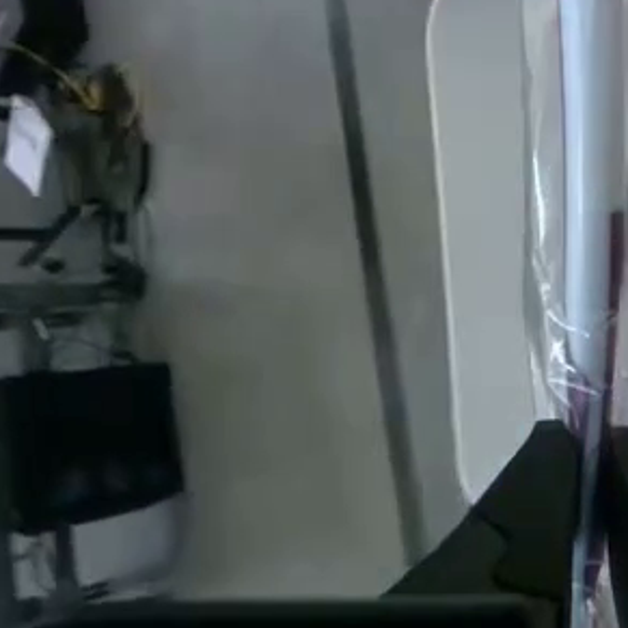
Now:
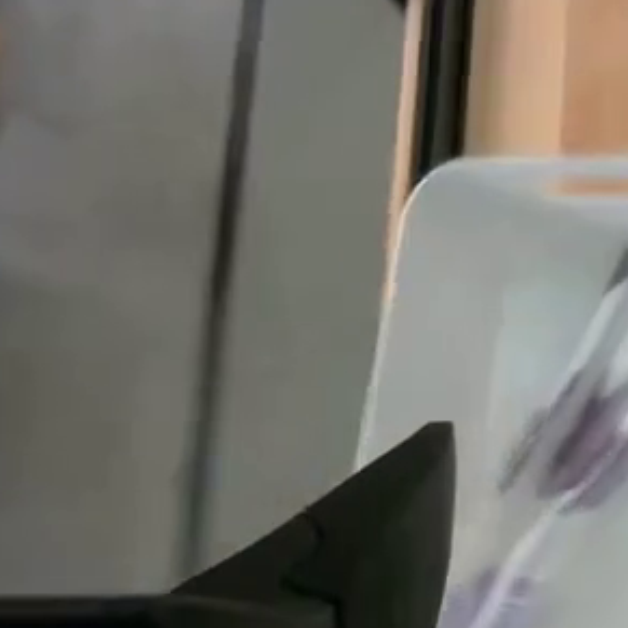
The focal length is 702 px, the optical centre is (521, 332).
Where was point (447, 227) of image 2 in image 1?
[484, 116]
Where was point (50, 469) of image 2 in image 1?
[277, 443]
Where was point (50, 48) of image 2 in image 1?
[178, 71]
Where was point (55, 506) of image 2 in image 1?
[288, 473]
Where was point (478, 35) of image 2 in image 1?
out of view
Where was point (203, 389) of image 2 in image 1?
[380, 348]
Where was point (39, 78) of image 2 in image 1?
[177, 102]
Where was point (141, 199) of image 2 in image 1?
[285, 187]
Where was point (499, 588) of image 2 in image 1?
out of view
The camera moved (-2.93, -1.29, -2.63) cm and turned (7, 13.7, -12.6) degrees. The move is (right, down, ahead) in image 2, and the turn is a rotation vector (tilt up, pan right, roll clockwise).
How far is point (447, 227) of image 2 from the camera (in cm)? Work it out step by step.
In image 1: (484, 116)
Lens distortion: small
With the camera's turn undone = (484, 116) rotated by (-7, -13.7, 12.6) degrees = (355, 180)
Shift in x = 355 - 447 = -92 px
Pixels from centre = 355 - 521 = -166 px
Depth = (focal length * move right - pixels from centre * move ahead) / shift = (702 * (-2.93) - (-166) * (-2.63)) / (-92) = (-2056.86 - 436.58) / (-92) = -2493.44 / (-92) = 27.1 cm
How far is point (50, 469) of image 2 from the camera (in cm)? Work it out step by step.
In image 1: (277, 443)
Lens distortion: too large to triangulate
Depth ≈ 175.1 cm
